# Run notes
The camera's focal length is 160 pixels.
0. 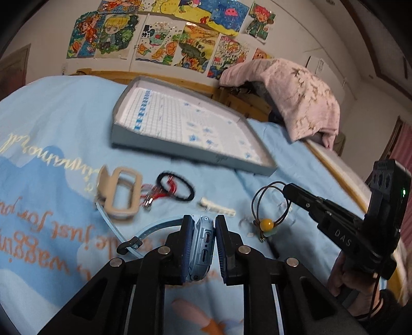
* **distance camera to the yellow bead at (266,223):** 7.3in
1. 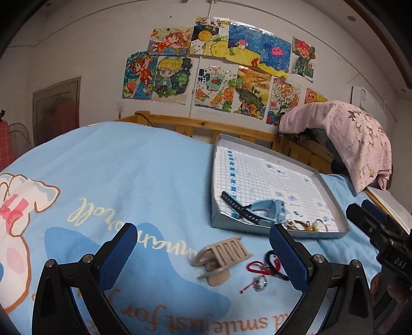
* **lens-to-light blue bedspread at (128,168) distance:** 8.6in
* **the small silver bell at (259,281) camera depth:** 6.5in
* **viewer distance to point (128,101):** 39.1in
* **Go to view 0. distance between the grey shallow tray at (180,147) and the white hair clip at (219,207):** 4.3in
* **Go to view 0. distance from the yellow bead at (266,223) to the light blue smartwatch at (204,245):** 4.8in
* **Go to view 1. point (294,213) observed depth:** 11.3in
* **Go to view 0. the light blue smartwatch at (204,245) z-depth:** 3.8in
